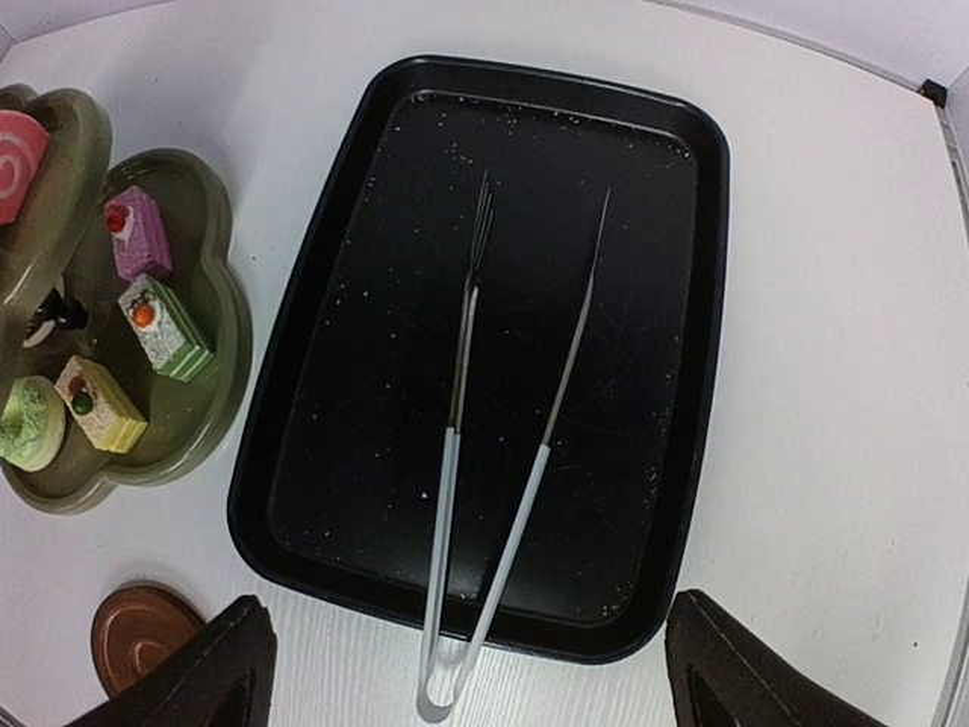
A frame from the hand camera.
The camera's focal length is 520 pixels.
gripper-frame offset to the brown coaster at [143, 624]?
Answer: 0.210 metres left / 0.175 metres down / 0.099 metres forward
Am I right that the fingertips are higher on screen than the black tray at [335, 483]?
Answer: no
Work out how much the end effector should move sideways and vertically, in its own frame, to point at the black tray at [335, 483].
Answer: 0.075 metres left / 0.095 metres down
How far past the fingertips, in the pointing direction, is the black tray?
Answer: 0.161 metres
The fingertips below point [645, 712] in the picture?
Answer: no
